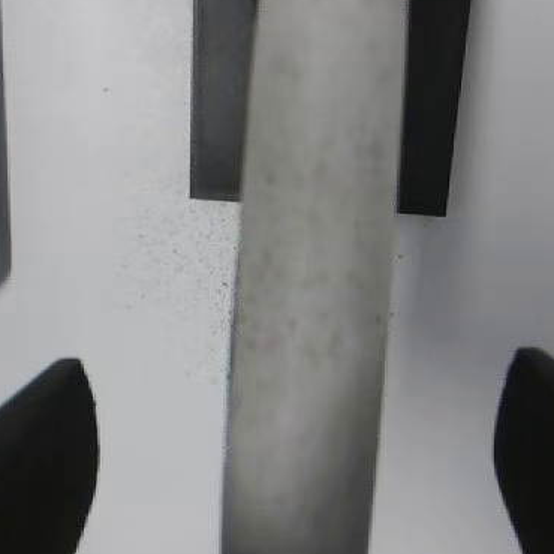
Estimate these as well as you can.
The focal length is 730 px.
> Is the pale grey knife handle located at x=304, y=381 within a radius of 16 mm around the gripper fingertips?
No
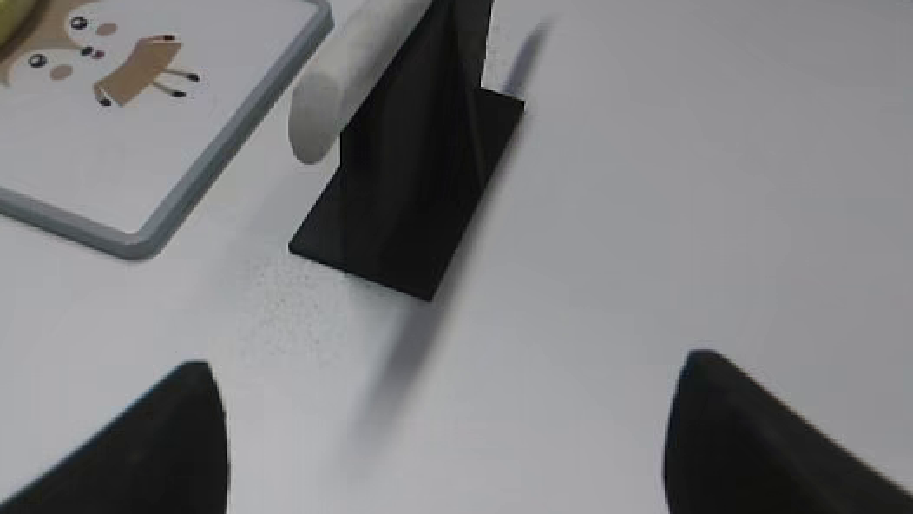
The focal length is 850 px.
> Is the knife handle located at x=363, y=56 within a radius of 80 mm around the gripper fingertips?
No
